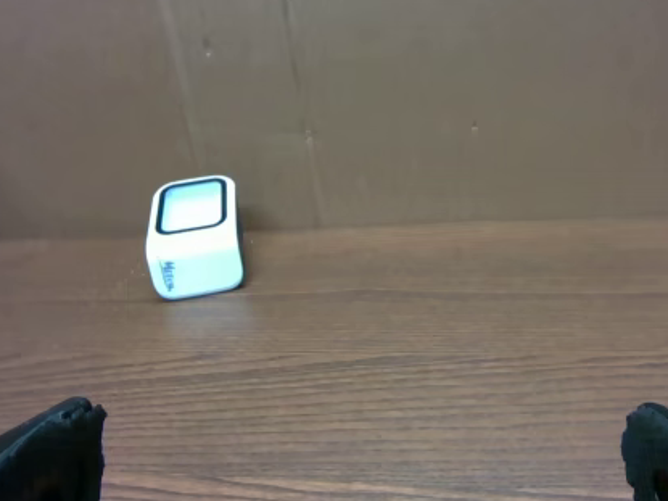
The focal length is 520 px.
width of the scanner @ (195, 239) in scene (centimeters) ... 9.2
range to the scanner @ (195, 239) (centimeters) ... 51.3
